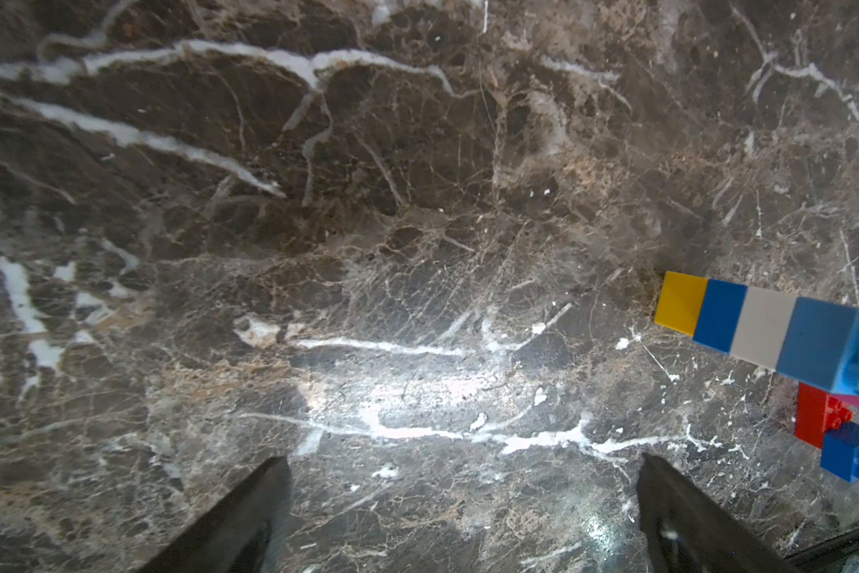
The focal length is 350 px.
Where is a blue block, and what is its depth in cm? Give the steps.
Position in the image: (725, 294)
Edges: (710, 346), (728, 282)
Size in the image = sqrt((728 - 710)^2 + (346 - 282)^2) = 66 px
Real size ≈ 3.1 cm
Distance from the camera = focal length * real size / size in the image = 350 * 3.1 / 66 = 16.4 cm
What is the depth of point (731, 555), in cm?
6.4
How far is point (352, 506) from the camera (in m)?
0.177
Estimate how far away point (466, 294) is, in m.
0.177
